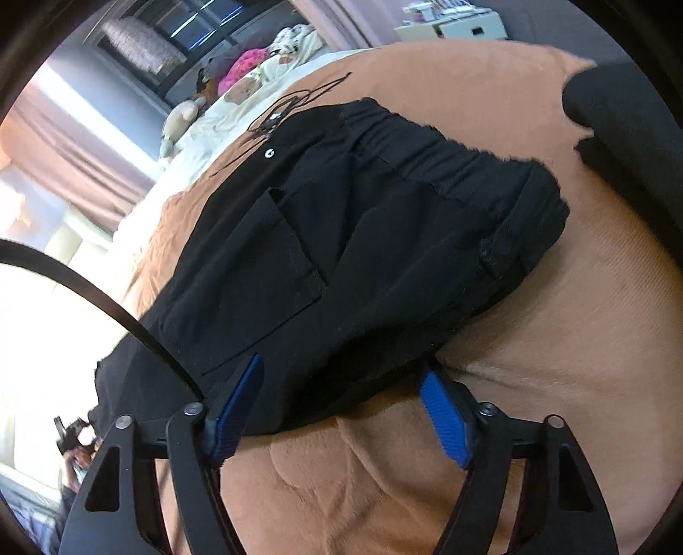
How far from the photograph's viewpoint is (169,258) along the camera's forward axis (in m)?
0.434

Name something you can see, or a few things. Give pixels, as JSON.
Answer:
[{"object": "white nightstand", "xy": [452, 25]}, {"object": "pants", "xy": [341, 255]}, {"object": "black cable", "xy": [328, 86]}]

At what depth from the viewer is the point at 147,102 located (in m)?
1.094

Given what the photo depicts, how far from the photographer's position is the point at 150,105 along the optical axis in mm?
1123

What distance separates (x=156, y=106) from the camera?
1.175m
